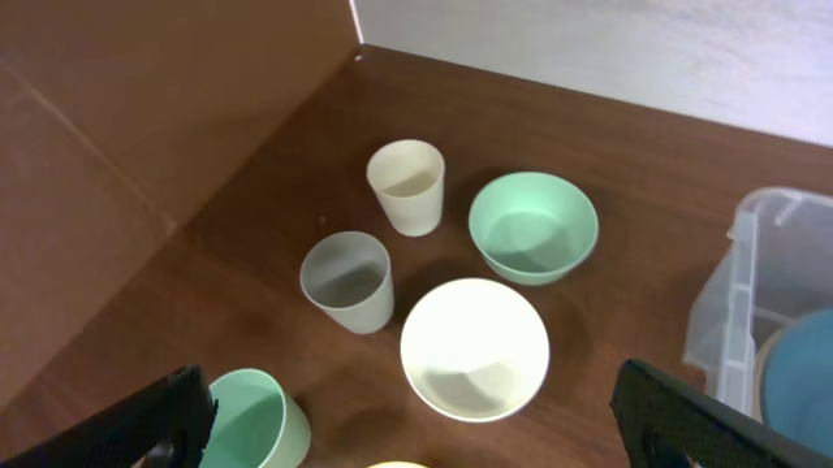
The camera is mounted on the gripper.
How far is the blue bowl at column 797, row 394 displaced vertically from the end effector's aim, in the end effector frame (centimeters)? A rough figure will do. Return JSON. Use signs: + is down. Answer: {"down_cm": 17}
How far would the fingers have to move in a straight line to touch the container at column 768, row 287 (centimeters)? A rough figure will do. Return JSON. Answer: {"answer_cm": 40}
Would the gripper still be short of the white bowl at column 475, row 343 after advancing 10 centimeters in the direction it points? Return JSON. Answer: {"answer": true}
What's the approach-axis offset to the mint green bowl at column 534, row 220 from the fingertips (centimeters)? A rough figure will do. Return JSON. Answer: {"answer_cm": 34}
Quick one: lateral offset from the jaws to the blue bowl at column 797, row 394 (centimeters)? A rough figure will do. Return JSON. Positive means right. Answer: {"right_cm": 28}
